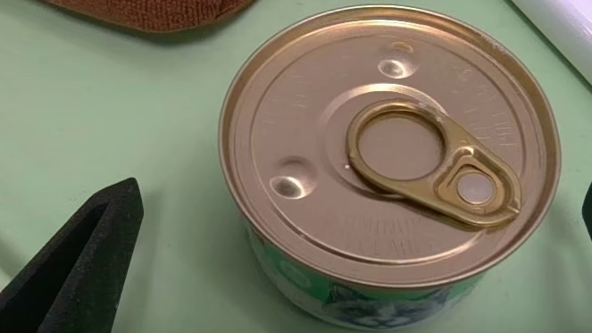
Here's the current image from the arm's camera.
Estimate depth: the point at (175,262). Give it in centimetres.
14.0 centimetres or so.
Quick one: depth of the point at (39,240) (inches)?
Looks like 5.6 inches.
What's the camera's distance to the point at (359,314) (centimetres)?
Roughly 11.7 centimetres.
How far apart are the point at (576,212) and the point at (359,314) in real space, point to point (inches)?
~2.7 inches
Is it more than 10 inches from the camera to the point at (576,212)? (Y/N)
N
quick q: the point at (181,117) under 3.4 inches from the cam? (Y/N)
N
